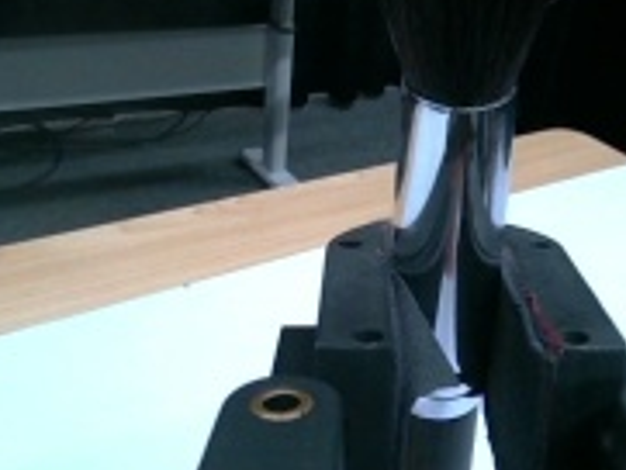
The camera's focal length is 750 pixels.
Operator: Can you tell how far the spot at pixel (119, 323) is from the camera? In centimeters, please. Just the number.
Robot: 33
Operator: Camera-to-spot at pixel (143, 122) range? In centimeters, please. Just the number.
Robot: 217
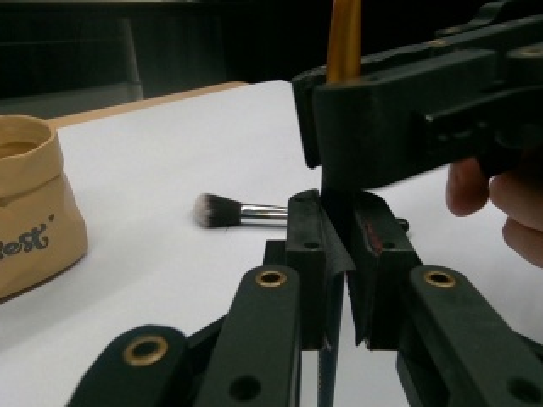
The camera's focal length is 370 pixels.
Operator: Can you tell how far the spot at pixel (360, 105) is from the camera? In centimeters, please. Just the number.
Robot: 7
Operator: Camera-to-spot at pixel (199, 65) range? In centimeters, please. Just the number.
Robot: 209
